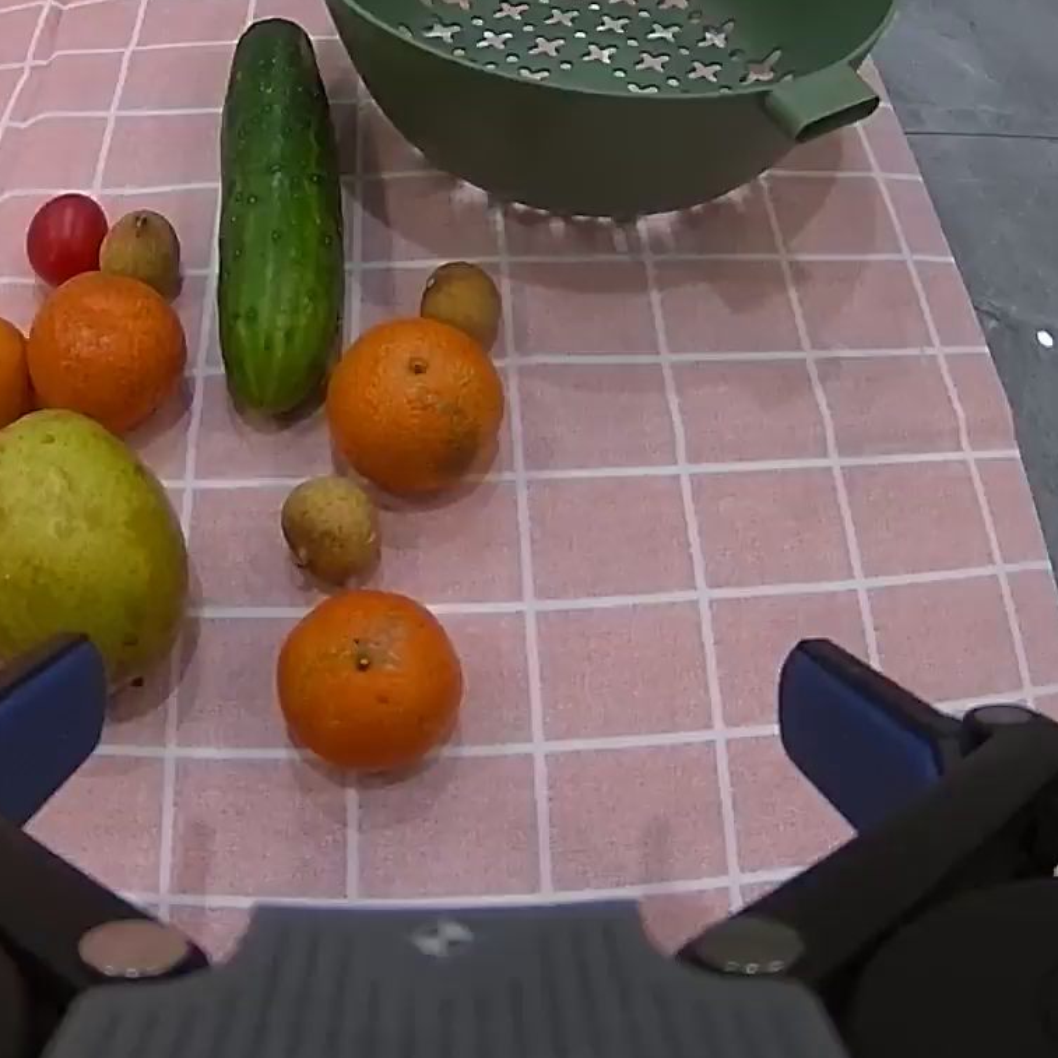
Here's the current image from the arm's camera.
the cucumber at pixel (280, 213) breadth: 1.5 inches.
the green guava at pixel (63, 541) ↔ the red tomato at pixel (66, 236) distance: 5.2 inches.
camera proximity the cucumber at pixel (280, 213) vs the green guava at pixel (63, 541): The green guava.
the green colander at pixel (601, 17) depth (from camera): 15.9 inches.
